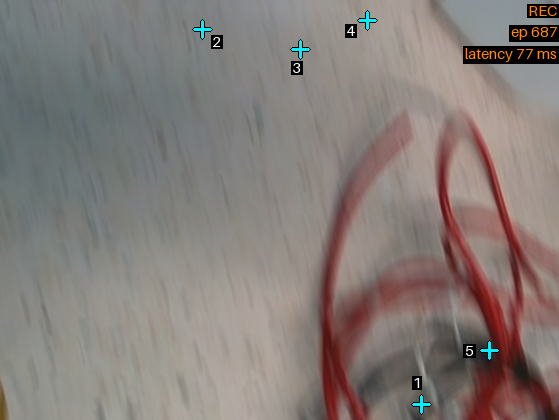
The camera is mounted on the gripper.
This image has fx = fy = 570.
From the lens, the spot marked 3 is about 23.5 cm away.
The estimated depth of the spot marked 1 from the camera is 23.0 cm.
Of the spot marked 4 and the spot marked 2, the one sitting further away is the spot marked 4.
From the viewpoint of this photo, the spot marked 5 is 24.8 cm away.
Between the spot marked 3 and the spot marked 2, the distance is 4.3 cm.
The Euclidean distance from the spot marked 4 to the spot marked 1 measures 16.6 cm.
